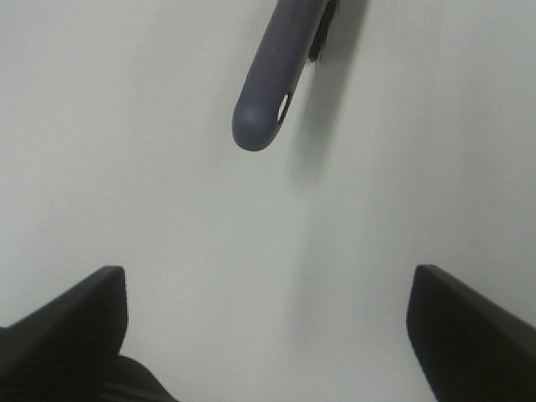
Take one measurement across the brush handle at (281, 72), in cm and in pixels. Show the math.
Actual size ~ 2.8 cm
Opposite edges: (253, 62), (298, 79)
Size in the image = sqrt((298 - 253)**2 + (79 - 62)**2) = 48 px
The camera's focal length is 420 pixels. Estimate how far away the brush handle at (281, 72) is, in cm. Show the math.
Distance = focal length * actual size / size in the image = 420 * 2.8 / 48 = 24.5 cm
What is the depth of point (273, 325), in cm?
32.7
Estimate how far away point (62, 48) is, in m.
0.385
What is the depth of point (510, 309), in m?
0.331
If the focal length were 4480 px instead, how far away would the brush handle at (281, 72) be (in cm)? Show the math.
Distance = focal length * actual size / size in the image = 4480 * 2.8 / 48 = 261.3 cm
